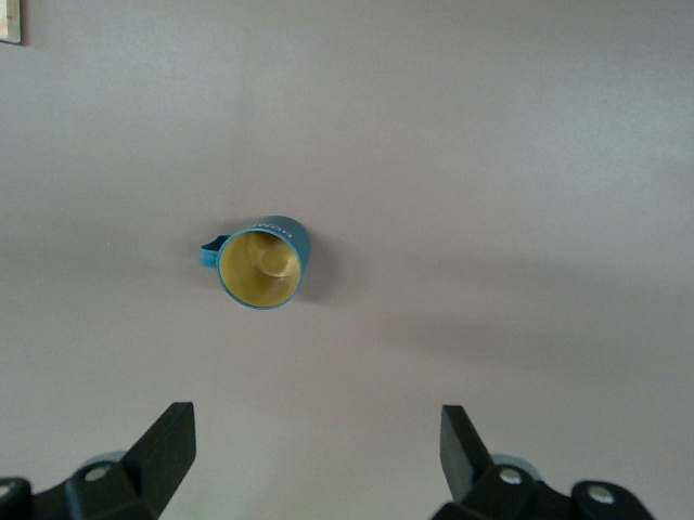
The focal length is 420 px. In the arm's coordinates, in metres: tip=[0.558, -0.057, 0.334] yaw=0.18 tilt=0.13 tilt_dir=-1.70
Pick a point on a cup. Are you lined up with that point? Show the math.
Cup: at (261, 260)
Going straight down, the gripper lands at: (348, 244)
Gap right in the image ≈ -0.102 m
Gap up in the image ≈ -0.018 m
Image right, in the arm's axes = (cos(yaw), sin(yaw)) = (cos(0.18), sin(0.18)) = (0.984, 0.179)
Image up, in the arm's axes = (-sin(yaw), cos(yaw)) = (-0.179, 0.984)
Move = gap right × image right + gap up × image up = -0.102 × (0.984, 0.179) + (-0.018) × (-0.179, 0.984) = (-0.097, -0.036) m
New position = tip + move = (0.558, -0.057) + (-0.097, -0.036) = (0.461, -0.093) m
Distance to move = √((-0.097)² + (-0.036)²) = 0.103 m
Lined up (within 0.02 m)? 0.103 ≥ 0.02, so no
